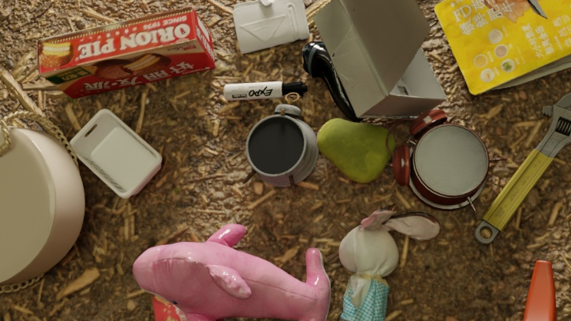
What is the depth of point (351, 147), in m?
0.98
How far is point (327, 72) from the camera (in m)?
1.03
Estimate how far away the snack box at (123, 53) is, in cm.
106.4
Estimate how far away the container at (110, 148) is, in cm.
103.9
